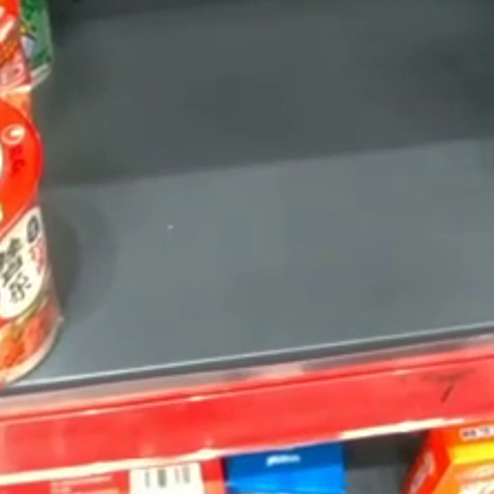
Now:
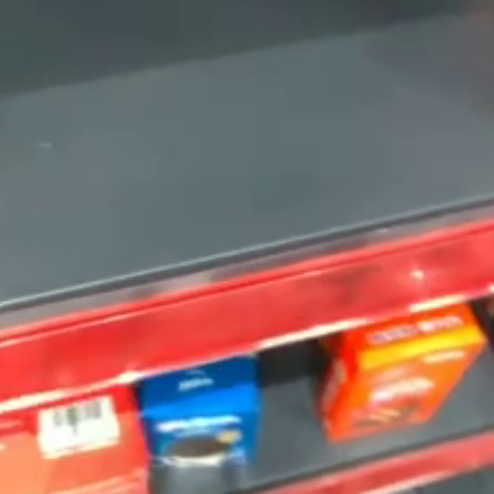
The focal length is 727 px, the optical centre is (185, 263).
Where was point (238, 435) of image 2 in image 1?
out of view
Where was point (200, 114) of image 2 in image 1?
[313, 208]
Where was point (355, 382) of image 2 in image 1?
[443, 476]
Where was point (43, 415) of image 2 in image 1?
[135, 475]
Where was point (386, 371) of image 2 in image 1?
[476, 468]
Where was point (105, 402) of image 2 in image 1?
[194, 469]
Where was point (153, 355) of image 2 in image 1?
[253, 432]
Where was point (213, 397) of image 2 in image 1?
[300, 476]
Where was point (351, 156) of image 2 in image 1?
[456, 260]
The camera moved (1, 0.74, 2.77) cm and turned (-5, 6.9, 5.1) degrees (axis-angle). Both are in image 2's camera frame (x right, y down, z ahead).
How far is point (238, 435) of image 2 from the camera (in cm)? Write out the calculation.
In image 1: out of view, so can't triangulate
Depth: about 63.3 cm
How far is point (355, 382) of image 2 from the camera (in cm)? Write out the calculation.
In image 1: (443, 476)
Lens distortion: small
Without the rotation = (443, 476) rotated by (5, -6.9, -5.1) degrees = (358, 384)
Shift in x = 358 - 355 = 3 px, too small to triangulate
Depth: about 59.3 cm
